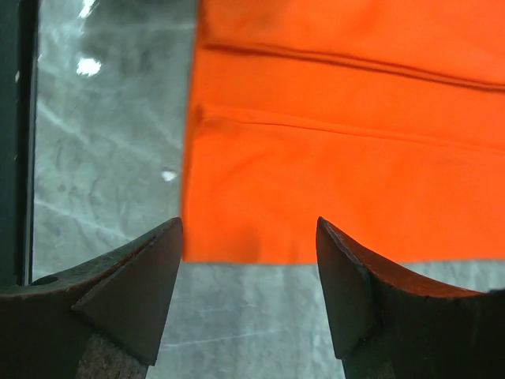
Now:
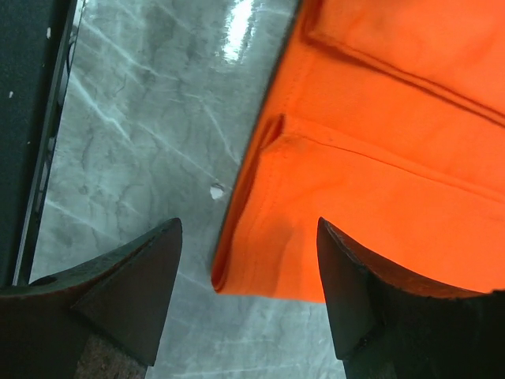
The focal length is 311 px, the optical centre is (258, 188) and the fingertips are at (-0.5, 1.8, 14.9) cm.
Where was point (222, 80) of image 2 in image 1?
[153, 86]
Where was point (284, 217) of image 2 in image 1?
[229, 190]
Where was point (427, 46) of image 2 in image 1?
[315, 26]
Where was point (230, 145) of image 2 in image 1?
[171, 135]
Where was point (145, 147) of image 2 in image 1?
[103, 147]
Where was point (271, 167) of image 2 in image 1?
[202, 149]
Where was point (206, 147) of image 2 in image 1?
[151, 140]
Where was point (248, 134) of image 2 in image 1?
[183, 124]
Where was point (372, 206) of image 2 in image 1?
[309, 168]
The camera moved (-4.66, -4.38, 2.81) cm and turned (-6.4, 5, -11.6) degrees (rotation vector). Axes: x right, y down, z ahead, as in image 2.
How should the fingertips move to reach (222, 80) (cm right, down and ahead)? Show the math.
Same point in image 1: (153, 86)
Lens distortion: small
With the camera's turn undone = (153, 86) rotated by (6.4, -5, 11.6) degrees = (144, 18)
Shift in x = 144 − 222 = -78 px
Pixels from centre = 144 − 258 = -114 px
Depth = (focal length × move right − pixels from centre × move ahead) ÷ shift = (311 × (-4.66) − (-114) × 2.81) ÷ (-78) = (-1449.26 − (-320.34)) ÷ (-78) = -1128.92 ÷ (-78) = 14.5 cm
Right of the camera = (x − centre x) × depth ÷ focal length = (222 − 258) × 14.5 ÷ 311 = -1.7 cm
Down from the camera = (y − centre y) × depth ÷ focal length = (80 − 188) × 14.5 ÷ 311 = -5.0 cm
Offset = (right, down, depth) − fingertips = (-1.7, -5.0, 14.5) − (-0.5, 1.8, 14.9) = (-1.2, -6.8, -0.4) cm
Would the fingertips close on that exact spot? no
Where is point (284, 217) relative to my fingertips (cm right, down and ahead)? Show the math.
Same point in image 1: (229, 190)
Lens distortion: small
With the camera's turn undone = (229, 190) rotated by (6.4, -5, 11.6) degrees = (205, 146)
Shift in x = 205 − 284 = -79 px
Pixels from centre = 205 − 258 = -53 px
Depth = (focal length × move right − pixels from centre × move ahead) ÷ shift = (311 × (-4.66) − (-53) × 2.81) ÷ (-79) = (-1449.26 − (-148.93)) ÷ (-79) = -1300.33 ÷ (-79) = 16.5 cm
Right of the camera = (x − centre x) × depth ÷ focal length = (284 − 258) × 16.5 ÷ 311 = 1.4 cm
Down from the camera = (y − centre y) × depth ÷ focal length = (217 − 188) × 16.5 ÷ 311 = 1.5 cm
Offset = (right, down, depth) − fingertips = (1.4, 1.5, 16.5) − (-0.5, 1.8, 14.9) = (1.9, -0.3, 1.6) cm
Would the fingertips close on that exact spot? maybe
